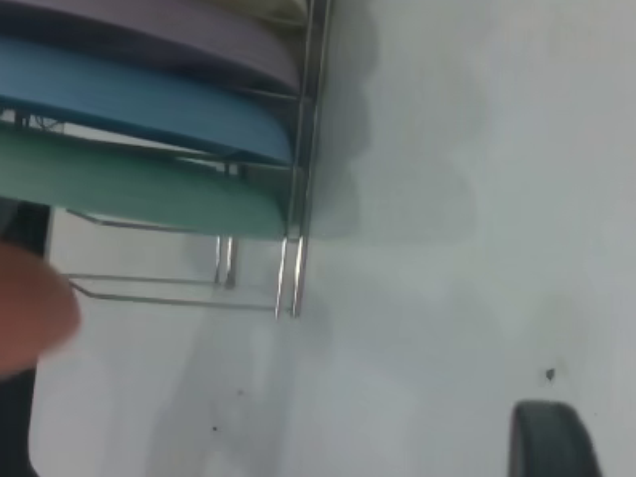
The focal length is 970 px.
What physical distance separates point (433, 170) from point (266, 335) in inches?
6.44

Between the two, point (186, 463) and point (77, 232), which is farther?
point (77, 232)

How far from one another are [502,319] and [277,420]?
183mm

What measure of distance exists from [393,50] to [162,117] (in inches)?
5.29

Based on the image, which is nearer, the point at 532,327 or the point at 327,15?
the point at 532,327

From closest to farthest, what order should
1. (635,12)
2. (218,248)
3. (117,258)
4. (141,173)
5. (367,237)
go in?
(635,12), (141,173), (367,237), (218,248), (117,258)

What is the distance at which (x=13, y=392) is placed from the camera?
92.25 inches

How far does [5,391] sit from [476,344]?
217.0 cm

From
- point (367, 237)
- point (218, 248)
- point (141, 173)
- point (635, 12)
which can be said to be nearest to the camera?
point (635, 12)

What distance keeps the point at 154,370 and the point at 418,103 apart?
0.327m

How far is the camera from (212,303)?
0.597 m

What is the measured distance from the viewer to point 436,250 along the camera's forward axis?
1.318ft

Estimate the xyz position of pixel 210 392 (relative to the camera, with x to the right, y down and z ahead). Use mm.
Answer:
(-64, 93, 587)

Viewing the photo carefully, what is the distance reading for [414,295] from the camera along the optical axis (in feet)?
1.353

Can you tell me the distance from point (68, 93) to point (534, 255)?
0.175 m

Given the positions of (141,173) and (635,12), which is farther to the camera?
(141,173)

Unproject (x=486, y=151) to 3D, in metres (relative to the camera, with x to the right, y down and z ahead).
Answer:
(0.066, -0.034, 0.380)

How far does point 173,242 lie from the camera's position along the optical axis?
0.662m

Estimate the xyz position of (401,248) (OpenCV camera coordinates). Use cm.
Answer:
(3.6, 0.5, 42.4)

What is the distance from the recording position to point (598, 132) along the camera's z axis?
0.329 meters

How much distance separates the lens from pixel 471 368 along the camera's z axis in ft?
1.228

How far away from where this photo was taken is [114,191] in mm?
367

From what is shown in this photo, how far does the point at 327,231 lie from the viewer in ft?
1.581
